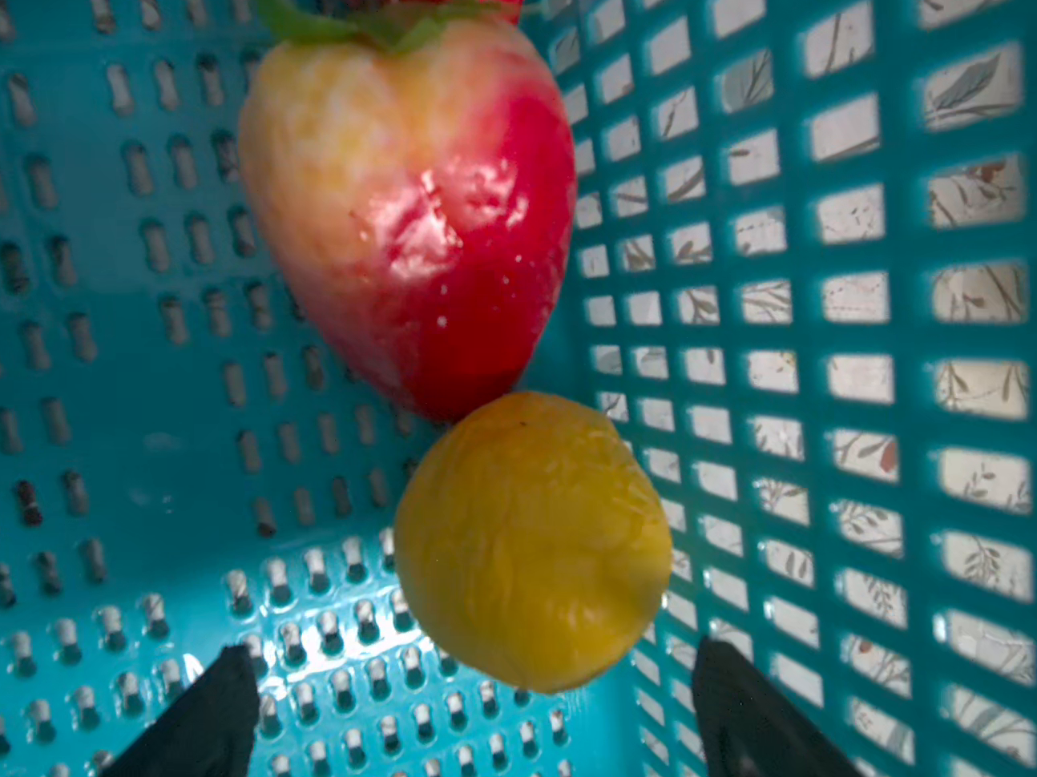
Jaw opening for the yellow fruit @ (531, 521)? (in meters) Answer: approximately 0.050 meters
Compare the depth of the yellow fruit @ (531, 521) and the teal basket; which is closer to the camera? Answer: the yellow fruit
